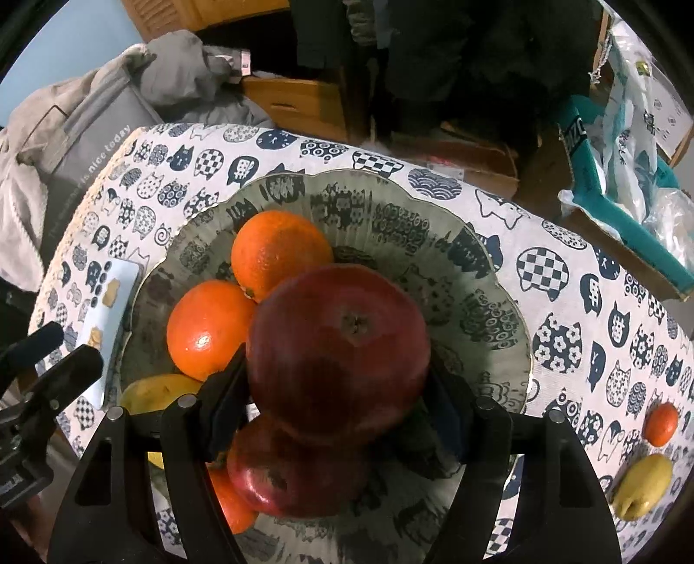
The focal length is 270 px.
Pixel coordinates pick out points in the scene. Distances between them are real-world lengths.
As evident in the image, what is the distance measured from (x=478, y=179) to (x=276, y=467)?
1.762 ft

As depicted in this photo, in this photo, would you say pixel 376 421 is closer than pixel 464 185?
Yes

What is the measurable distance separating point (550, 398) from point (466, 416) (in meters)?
0.103

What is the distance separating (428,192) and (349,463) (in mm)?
175

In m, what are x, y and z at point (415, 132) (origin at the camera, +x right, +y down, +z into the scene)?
(0.186, -0.344, 0.535)

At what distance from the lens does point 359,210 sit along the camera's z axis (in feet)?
0.606

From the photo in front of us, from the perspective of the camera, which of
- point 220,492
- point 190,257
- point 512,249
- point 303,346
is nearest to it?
point 303,346

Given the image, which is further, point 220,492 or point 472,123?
point 472,123

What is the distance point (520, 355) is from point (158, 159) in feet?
1.333

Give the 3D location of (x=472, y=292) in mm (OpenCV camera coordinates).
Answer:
(86, 7, 153)

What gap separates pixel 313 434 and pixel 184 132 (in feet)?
1.114

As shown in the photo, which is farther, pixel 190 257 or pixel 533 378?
pixel 190 257

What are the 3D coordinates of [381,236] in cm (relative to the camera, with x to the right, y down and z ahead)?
(3.2, -3.0, 18.0)

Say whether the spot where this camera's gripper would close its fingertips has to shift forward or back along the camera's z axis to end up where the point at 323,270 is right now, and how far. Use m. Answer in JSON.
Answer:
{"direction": "back", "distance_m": 0.035}

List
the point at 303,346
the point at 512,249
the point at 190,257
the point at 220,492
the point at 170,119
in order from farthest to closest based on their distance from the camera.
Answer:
the point at 170,119
the point at 190,257
the point at 512,249
the point at 220,492
the point at 303,346

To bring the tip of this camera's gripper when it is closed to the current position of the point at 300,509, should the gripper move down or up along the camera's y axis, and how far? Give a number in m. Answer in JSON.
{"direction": "down", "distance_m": 0.065}

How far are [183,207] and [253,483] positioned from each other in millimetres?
242

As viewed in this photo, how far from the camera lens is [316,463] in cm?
9.7

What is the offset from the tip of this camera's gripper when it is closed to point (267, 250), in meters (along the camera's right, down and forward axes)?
(-0.036, -0.052, 0.004)

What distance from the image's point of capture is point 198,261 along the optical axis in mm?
197

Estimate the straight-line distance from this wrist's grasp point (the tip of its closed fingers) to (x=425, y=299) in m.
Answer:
0.068

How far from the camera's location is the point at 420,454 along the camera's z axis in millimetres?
127

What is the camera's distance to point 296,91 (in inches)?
21.51

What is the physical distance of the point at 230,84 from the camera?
22.08 inches

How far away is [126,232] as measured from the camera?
238 mm

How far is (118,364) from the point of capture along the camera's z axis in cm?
18.9

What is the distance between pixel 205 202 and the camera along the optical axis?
0.732 feet
